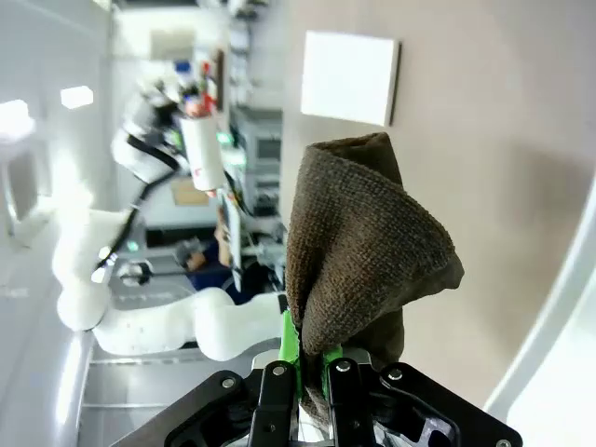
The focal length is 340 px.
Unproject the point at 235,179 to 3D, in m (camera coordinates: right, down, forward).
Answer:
(-0.424, -0.344, 2.244)

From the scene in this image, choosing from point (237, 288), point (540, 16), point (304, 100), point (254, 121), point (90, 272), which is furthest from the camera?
point (237, 288)

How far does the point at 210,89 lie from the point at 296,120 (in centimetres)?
169.2

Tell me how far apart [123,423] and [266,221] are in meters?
2.36

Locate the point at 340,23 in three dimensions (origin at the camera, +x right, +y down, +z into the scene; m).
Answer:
(0.069, -0.339, 0.485)

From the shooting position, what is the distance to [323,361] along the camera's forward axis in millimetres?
110

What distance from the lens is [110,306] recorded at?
0.71 metres

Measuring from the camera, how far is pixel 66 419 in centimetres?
214.9

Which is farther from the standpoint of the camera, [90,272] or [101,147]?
[101,147]

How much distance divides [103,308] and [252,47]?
481.9 cm

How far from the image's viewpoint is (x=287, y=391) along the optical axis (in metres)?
0.09

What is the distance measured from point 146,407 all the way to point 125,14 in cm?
507.0

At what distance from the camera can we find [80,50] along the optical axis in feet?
10.21

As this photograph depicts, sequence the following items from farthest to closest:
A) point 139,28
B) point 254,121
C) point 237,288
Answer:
1. point 139,28
2. point 237,288
3. point 254,121

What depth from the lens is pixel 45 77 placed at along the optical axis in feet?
7.64

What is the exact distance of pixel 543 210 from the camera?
8.30 inches

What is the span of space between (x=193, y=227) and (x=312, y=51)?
572.8 cm

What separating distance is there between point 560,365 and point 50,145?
369.0cm

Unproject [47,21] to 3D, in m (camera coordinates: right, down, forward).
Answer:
(-2.368, -1.974, 2.121)

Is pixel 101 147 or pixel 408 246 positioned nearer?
pixel 408 246

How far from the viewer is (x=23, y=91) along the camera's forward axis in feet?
6.46

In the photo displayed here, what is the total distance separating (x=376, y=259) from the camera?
10.8cm

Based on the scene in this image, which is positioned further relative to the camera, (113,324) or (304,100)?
(113,324)
